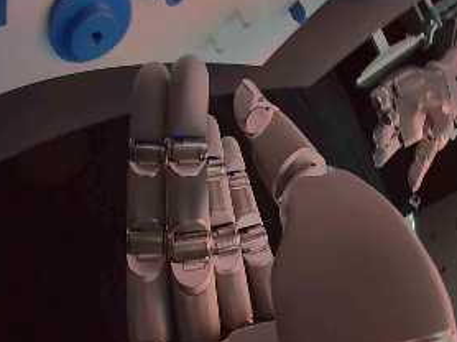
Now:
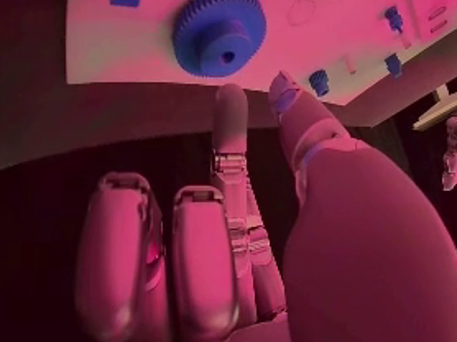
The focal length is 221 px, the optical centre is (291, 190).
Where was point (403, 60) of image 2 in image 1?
[310, 7]
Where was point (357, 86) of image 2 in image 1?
[267, 42]
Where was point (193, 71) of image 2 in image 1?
[71, 59]
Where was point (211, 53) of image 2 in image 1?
[78, 38]
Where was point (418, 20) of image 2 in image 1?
out of view
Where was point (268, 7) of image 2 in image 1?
out of view
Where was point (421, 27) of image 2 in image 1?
out of view
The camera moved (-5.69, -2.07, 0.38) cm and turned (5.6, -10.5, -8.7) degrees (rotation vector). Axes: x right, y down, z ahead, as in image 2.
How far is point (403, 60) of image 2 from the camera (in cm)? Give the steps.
Same point in image 1: (310, 7)
Lens distortion: too large to triangulate
Estimated depth ≈ 29.1 cm
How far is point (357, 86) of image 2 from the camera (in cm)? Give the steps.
Same point in image 1: (267, 42)
Lens distortion: too large to triangulate
Estimated depth ≈ 33.0 cm
